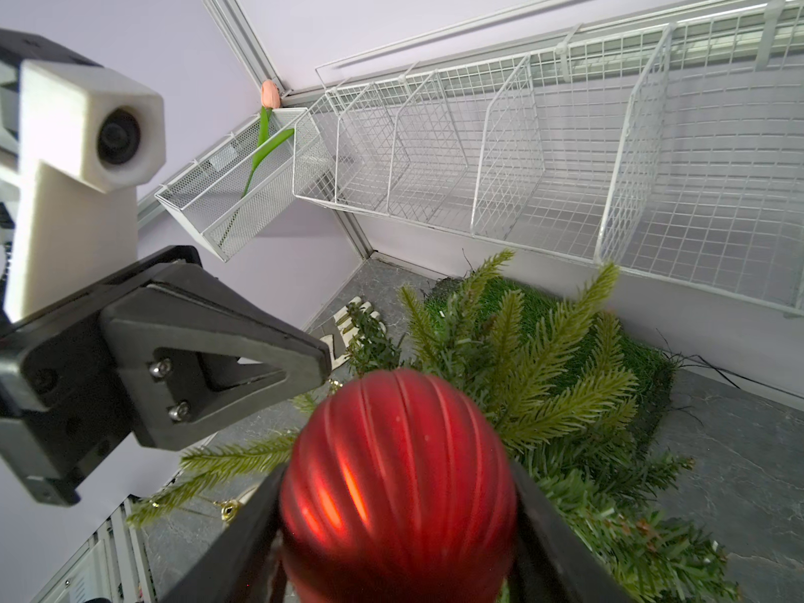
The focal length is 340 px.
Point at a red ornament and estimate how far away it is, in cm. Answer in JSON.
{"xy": [398, 499], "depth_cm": 6.4}
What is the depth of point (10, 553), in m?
0.583
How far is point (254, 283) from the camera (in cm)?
74.6
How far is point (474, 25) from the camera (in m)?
0.338
